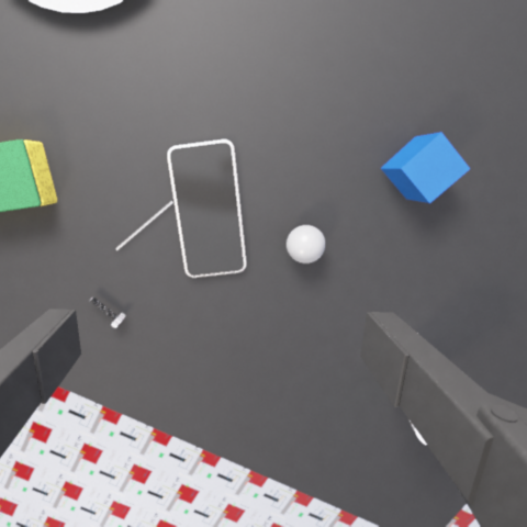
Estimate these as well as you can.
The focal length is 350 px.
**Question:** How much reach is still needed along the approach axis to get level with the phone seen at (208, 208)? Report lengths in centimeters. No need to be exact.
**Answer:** 26 centimeters

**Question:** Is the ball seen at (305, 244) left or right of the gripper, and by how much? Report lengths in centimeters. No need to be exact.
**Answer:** 8 centimeters right

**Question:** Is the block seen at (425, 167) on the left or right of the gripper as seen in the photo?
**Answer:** right

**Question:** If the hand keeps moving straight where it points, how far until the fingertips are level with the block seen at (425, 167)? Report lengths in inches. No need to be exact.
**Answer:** 9 inches

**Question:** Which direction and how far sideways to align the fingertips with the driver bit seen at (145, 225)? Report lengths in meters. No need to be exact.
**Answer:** 0.08 meters left

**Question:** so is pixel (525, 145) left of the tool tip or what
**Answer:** no

